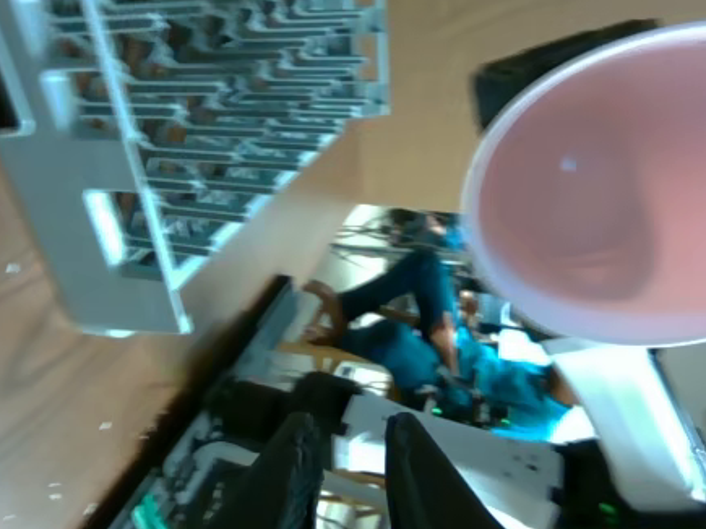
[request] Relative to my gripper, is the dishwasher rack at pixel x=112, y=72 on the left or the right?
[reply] Left
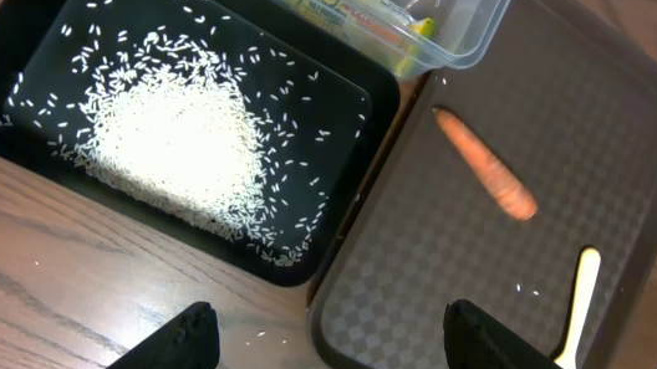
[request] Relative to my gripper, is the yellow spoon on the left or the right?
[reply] Right
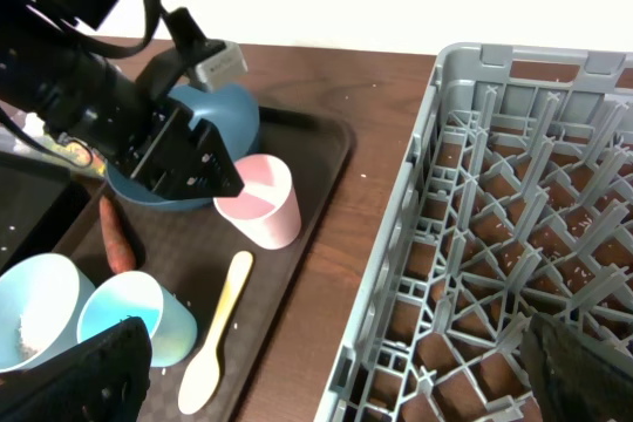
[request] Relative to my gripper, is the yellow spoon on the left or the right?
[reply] Left
